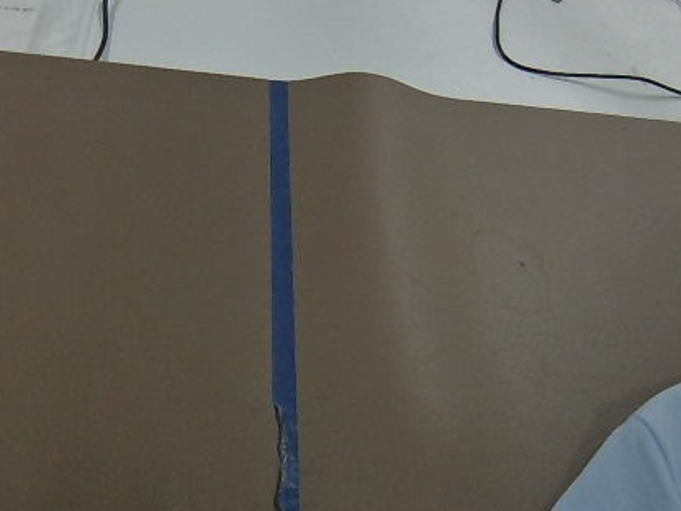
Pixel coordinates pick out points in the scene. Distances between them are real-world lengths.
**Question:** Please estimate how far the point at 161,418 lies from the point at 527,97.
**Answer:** approx. 44.6 centimetres

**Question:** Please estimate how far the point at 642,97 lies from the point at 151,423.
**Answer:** approx. 53.3 centimetres

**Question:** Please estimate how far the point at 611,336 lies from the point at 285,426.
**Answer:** approx. 16.5 centimetres

